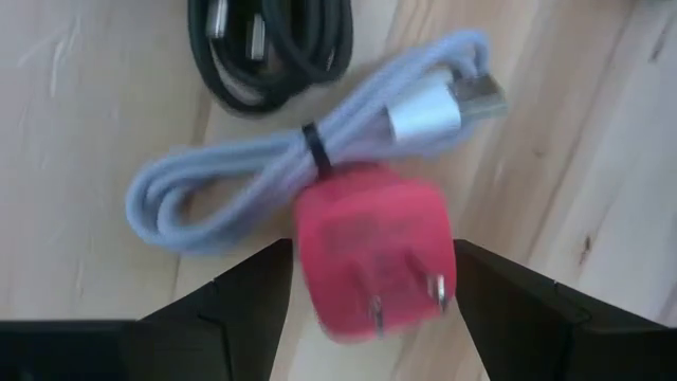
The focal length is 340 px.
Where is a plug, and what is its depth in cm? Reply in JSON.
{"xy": [372, 249], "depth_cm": 7.3}
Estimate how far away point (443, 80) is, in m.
0.09
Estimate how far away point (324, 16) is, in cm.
8.0
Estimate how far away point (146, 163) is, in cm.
9.7
